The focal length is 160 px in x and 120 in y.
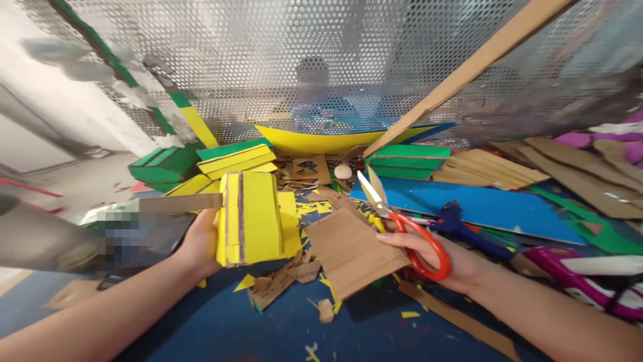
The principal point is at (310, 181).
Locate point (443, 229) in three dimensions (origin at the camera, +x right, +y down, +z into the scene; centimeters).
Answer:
(24.5, 11.8, 29.0)

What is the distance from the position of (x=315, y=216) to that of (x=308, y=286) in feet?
0.51

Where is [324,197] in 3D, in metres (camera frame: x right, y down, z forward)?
(0.034, 0.053, 0.400)

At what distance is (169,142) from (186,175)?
12.9 cm

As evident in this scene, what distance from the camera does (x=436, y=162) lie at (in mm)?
361

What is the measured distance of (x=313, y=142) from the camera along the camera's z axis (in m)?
0.41

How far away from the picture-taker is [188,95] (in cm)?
40.9

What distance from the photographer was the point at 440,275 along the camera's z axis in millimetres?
181

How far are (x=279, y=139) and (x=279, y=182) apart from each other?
5.96 inches

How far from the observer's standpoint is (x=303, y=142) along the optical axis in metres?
0.41

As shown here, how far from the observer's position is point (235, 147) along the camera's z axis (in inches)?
17.37

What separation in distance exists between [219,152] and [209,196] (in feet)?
0.86

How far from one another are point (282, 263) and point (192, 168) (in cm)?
35.4

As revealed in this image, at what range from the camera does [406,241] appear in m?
0.20

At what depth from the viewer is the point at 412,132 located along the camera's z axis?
1.343ft

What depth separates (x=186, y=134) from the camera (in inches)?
17.03

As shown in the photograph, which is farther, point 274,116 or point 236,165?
point 274,116

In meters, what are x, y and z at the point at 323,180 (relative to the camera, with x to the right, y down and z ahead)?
(0.035, -0.004, 0.444)

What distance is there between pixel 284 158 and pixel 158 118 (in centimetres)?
33.3
